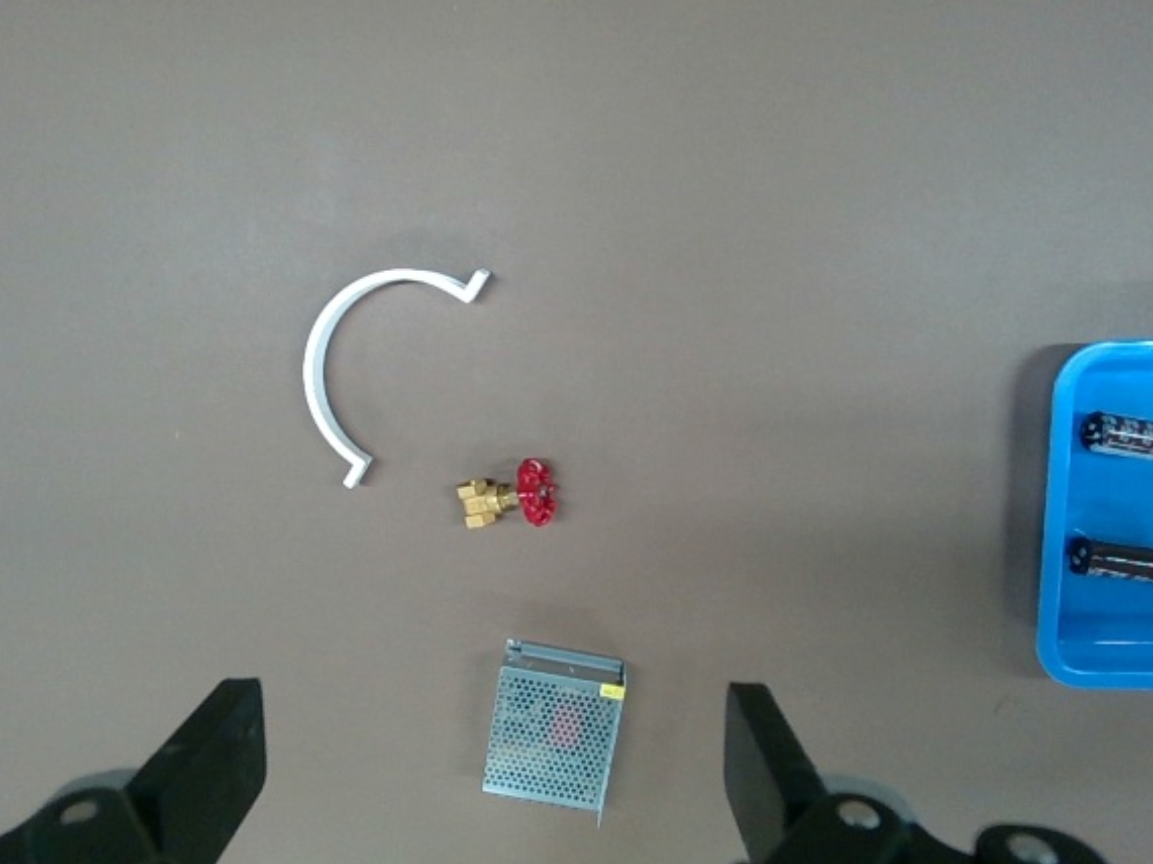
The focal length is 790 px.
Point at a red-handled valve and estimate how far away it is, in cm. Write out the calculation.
Pixel: (485, 497)
Opposite edges: (464, 511), (556, 486)
Span in the image = sqrt((556 - 464)**2 + (511 - 486)**2) = 95 px
Actual span ~ 7.4 cm
Distance = focal length * actual span / span in the image = 790 * 7.4 / 95 = 61.5 cm
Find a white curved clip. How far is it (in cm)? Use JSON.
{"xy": [316, 352], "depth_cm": 60.5}
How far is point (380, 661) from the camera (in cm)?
66.0
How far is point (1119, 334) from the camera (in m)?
0.584
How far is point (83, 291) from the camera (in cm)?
63.2
